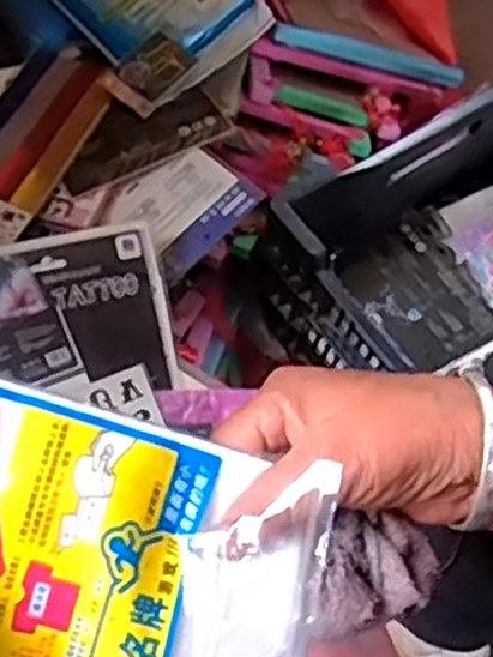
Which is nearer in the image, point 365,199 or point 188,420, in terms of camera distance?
point 188,420

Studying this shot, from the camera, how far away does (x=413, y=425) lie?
306 millimetres

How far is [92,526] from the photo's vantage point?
300 mm

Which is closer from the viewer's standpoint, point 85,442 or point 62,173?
point 85,442

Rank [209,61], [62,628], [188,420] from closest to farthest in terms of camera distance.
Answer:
[62,628] < [188,420] < [209,61]

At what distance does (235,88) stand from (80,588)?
0.648 m

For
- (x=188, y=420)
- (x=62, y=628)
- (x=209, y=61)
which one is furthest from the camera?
(x=209, y=61)

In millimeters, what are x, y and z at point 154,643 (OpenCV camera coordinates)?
(-33, 114, 300)

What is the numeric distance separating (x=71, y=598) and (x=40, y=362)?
0.413m

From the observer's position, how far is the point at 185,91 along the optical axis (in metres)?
0.842

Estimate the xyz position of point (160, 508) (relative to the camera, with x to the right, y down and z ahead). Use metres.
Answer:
(-0.032, 0.067, 0.312)

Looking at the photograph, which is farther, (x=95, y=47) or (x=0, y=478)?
(x=95, y=47)

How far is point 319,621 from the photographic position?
0.321 metres

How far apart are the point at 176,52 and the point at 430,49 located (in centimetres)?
31.8

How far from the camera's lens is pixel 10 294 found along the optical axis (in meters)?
0.689

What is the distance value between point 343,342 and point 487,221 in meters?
0.269

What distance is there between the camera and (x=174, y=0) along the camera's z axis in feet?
2.895

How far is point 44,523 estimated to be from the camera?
299 millimetres

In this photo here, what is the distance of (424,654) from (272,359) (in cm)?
30.3

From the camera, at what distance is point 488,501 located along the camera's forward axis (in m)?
0.317

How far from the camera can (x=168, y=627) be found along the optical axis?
0.996 ft

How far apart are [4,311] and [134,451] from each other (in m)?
0.414

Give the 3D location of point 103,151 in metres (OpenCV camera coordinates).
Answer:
(-0.134, -0.164, 0.807)
